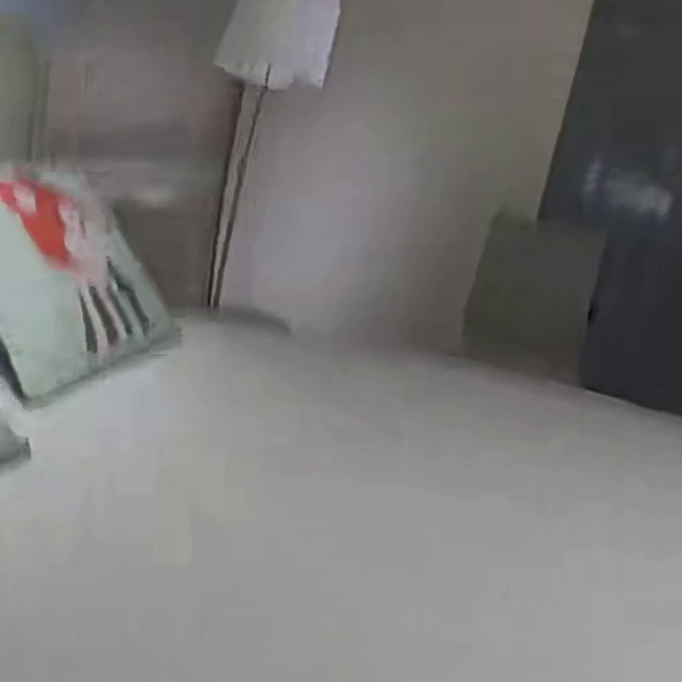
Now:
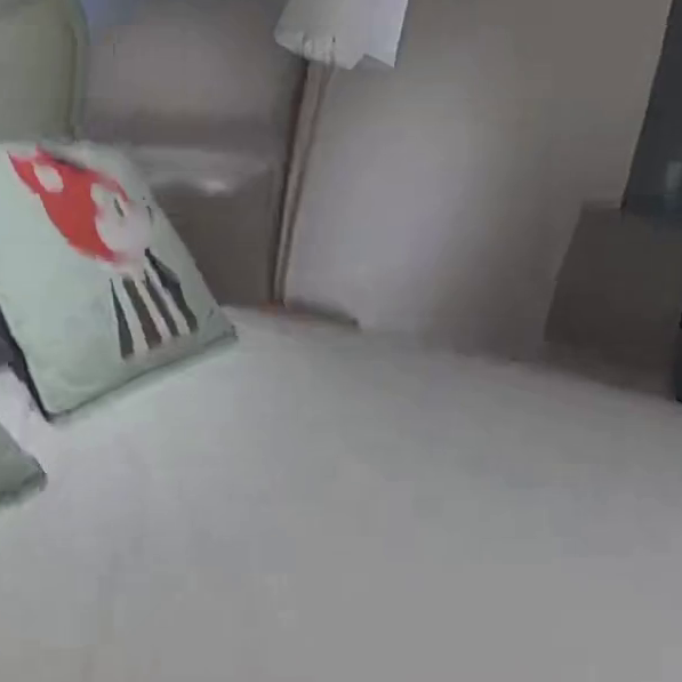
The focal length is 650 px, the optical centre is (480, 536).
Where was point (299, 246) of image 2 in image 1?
[234, 254]
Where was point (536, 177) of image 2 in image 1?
[458, 187]
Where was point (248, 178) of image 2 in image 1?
[188, 192]
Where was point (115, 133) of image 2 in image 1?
[70, 150]
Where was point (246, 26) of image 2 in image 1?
[188, 50]
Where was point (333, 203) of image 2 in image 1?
[266, 214]
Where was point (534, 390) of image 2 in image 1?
[445, 379]
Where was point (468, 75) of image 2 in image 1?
[395, 91]
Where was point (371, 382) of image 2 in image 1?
[302, 374]
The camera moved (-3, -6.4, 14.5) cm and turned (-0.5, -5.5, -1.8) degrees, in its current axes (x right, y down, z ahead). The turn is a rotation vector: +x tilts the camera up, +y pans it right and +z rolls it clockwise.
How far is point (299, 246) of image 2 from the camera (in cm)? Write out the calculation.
In image 1: (234, 254)
Lens distortion: too large to triangulate
Depth ~ 252.2 cm
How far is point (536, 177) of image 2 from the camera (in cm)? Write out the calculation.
In image 1: (458, 187)
Lens distortion: too large to triangulate
Depth ~ 234.4 cm
